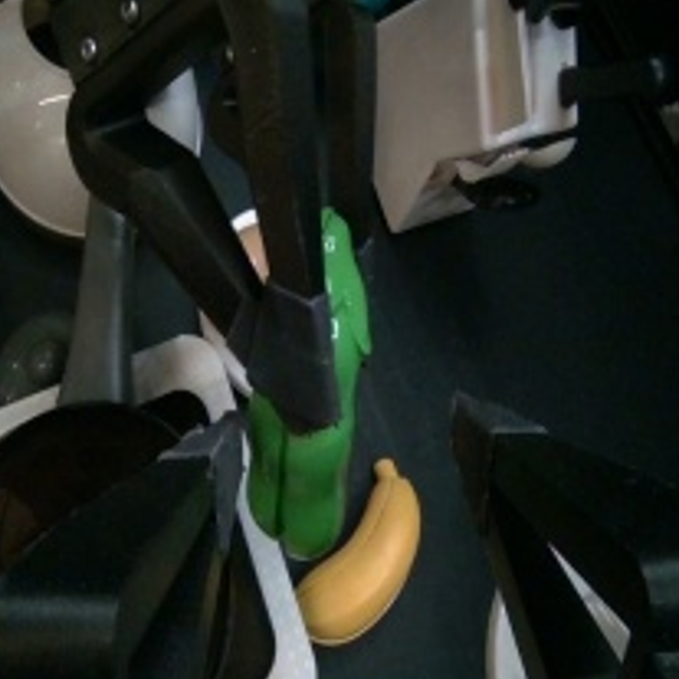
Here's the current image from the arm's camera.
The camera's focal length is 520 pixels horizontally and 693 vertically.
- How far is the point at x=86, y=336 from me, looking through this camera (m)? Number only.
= 0.200
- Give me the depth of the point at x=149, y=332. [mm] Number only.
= 259
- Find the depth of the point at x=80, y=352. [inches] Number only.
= 7.8
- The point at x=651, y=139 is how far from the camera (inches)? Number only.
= 17.0
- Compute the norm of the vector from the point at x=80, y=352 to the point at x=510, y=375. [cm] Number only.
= 24.0
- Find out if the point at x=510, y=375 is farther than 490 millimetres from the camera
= no
